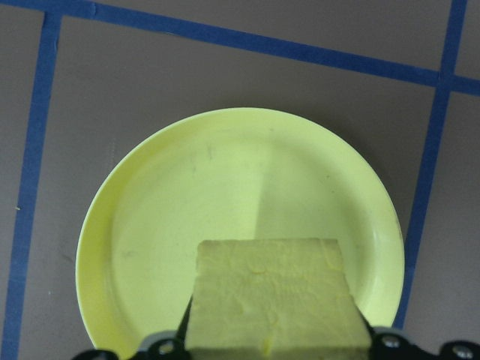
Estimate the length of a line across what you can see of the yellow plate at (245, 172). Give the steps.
Real size ≈ 17.8 cm
Edges: (79, 244), (392, 206)
Apparent size = √((392 − 79)² + (244 − 206)²) = 315 px
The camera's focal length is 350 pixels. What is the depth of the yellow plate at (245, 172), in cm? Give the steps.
Depth = focal length × real size / apparent size = 350 × 17.8 / 315 = 19.8 cm
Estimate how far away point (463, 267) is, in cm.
22.8
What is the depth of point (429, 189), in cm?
22.2
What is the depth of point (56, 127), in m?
0.200
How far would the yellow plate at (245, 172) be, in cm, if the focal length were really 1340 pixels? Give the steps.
Depth = focal length × real size / apparent size = 1340 × 17.8 / 315 = 75.7 cm
